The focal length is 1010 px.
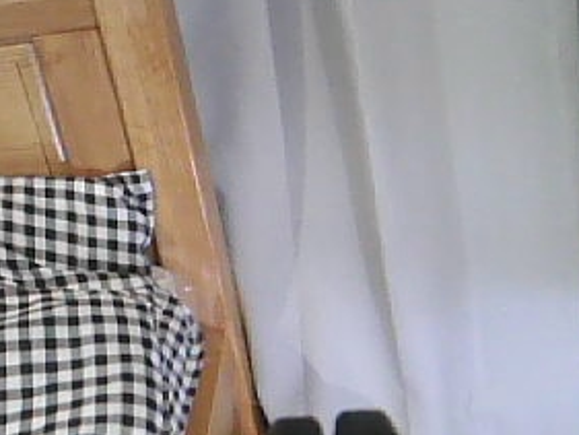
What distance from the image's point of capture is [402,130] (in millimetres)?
1065

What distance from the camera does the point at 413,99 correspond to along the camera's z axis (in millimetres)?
1064

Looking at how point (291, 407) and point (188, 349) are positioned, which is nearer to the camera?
point (188, 349)

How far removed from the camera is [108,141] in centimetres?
102.5

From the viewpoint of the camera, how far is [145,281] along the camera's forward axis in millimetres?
1005

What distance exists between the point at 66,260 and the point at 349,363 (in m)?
0.352

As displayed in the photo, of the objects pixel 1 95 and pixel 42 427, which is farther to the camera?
pixel 1 95

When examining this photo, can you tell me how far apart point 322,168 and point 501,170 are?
19.4 cm

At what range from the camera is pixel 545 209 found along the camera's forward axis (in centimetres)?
110.9

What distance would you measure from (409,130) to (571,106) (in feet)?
0.565

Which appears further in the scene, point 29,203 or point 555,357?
point 555,357

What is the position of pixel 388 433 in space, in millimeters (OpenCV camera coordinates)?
(11, 23, 109)

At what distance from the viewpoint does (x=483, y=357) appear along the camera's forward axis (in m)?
1.175

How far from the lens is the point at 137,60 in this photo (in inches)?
38.20

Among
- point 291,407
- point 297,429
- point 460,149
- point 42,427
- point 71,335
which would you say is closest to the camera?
point 297,429

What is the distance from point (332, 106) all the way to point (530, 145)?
0.216 m

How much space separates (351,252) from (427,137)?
0.156 meters

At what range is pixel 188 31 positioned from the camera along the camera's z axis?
1.077m

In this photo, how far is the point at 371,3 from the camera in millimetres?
1011

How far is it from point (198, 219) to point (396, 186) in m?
0.211

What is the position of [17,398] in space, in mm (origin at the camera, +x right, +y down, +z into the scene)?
(-219, 147, 832)

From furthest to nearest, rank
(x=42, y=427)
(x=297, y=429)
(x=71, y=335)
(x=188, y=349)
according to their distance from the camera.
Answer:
(x=188, y=349) > (x=71, y=335) > (x=42, y=427) > (x=297, y=429)

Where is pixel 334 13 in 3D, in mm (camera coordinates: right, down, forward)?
(45, -201, 1010)
